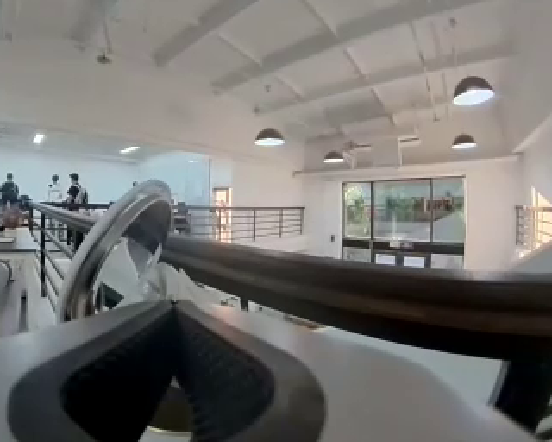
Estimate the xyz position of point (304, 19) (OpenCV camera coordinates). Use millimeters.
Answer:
(630, -2895, 3330)

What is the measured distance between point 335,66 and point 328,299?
5109 millimetres

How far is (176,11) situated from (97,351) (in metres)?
4.122

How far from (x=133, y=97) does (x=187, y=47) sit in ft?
4.125

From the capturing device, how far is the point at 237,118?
5197 mm

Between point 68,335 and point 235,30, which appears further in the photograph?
point 235,30

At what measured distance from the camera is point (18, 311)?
1.578 metres

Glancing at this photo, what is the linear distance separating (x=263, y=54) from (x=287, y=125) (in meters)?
2.127

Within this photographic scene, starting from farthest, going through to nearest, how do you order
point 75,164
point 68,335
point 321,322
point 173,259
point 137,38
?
point 75,164 → point 137,38 → point 173,259 → point 321,322 → point 68,335

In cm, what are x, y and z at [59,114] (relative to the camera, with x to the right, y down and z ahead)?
(-315.2, -156.1, 274.6)

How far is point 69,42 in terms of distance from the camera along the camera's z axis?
255.2cm

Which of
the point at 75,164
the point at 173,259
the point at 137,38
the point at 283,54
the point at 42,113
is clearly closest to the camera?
the point at 173,259

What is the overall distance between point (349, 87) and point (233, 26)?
2.605 meters

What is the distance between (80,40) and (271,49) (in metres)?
3.236

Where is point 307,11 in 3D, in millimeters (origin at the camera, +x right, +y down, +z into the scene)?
(672, -2890, 3144)

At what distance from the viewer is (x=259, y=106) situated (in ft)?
18.129

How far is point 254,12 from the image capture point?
120.15 inches

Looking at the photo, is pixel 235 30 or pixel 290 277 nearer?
pixel 290 277

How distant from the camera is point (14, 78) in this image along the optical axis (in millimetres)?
2080

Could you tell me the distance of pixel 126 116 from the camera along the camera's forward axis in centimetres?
354.5

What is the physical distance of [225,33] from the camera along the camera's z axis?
340.7 centimetres

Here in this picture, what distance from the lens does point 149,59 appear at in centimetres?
360.3
